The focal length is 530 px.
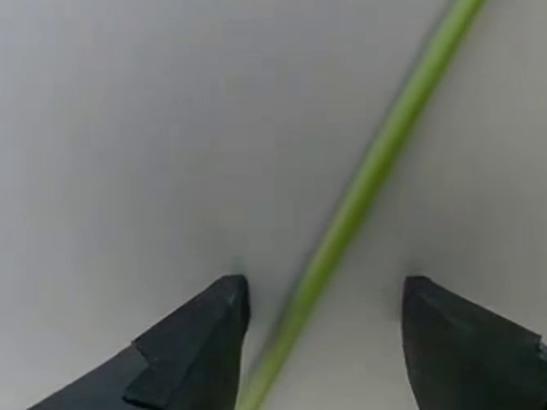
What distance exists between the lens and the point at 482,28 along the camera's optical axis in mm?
94

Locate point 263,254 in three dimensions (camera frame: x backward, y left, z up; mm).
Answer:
(-103, 2, -10)

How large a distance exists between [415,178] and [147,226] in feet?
0.170

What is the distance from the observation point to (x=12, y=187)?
10.0 cm

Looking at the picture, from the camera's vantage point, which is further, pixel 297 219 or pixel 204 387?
pixel 297 219

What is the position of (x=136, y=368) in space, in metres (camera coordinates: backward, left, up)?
(-0.066, 0.017, -0.021)

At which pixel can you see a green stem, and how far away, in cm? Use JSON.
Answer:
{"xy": [381, 142], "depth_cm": 9.9}

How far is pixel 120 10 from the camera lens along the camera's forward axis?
0.304ft

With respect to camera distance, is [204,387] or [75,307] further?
[75,307]

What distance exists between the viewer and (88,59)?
0.310 feet

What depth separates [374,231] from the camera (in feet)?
0.337

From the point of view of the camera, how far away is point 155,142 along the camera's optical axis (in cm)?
9.8

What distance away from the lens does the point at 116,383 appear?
2.49 inches

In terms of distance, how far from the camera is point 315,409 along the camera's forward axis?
0.111 meters

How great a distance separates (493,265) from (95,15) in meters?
0.088

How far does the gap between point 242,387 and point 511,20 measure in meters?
0.088
